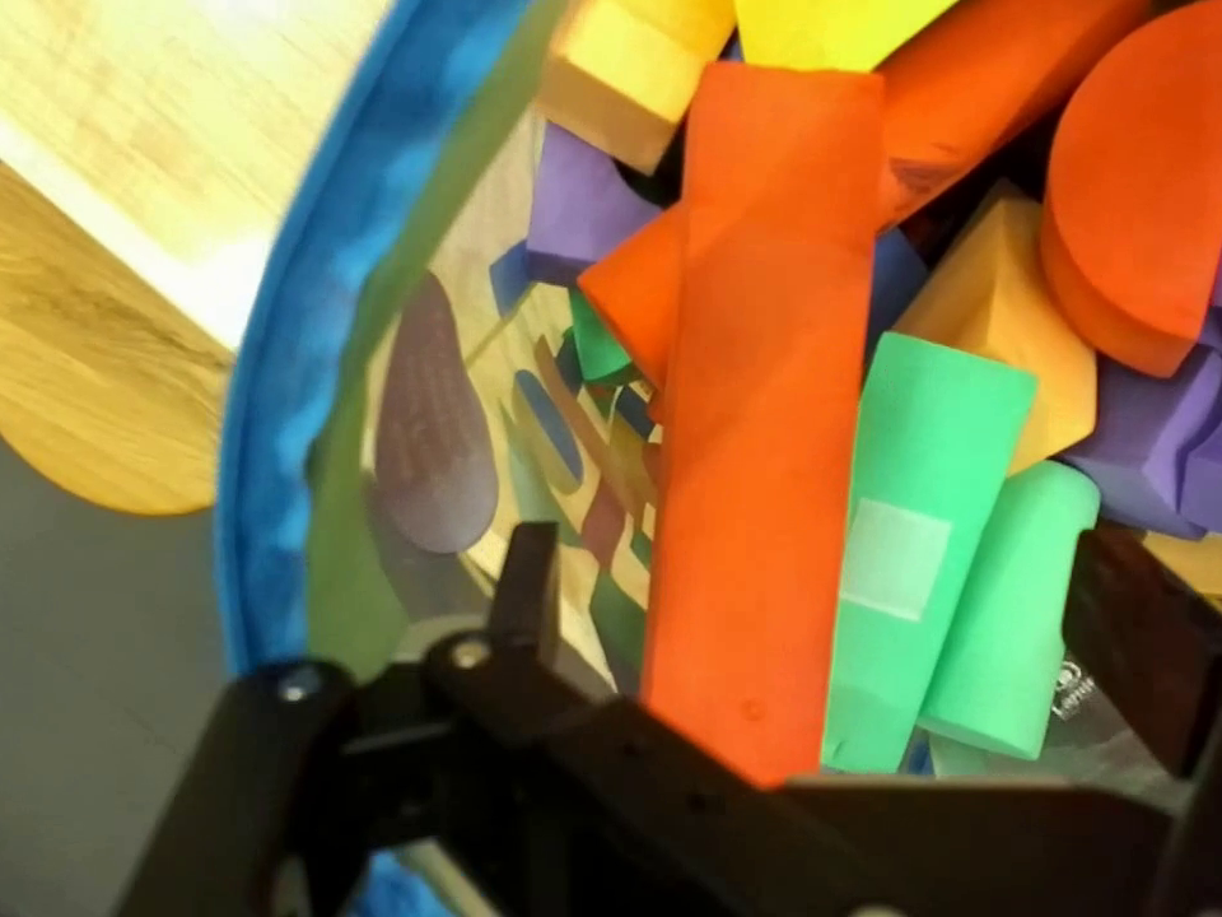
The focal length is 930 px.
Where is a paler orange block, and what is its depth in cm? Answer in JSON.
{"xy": [1006, 326], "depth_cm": 22.2}
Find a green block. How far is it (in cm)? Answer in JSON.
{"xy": [929, 510], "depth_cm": 21.8}
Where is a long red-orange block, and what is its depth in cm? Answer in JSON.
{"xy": [765, 406], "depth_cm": 18.5}
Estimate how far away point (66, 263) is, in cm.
79.2
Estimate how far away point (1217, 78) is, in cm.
20.3
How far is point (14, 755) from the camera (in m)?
1.929
